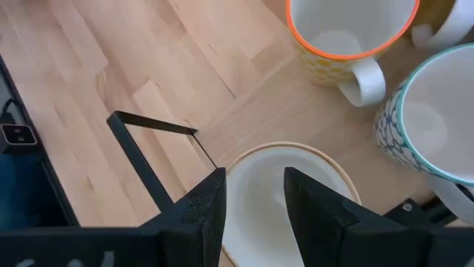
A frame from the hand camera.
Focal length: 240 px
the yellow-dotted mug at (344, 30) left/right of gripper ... right
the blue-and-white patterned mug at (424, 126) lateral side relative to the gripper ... right
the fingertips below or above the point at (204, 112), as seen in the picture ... below
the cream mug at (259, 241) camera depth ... 16.3 centimeters
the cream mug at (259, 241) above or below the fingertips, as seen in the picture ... below
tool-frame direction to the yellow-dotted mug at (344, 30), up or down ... up
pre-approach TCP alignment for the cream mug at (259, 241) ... right by 0.6 centimeters, down by 6.9 centimeters
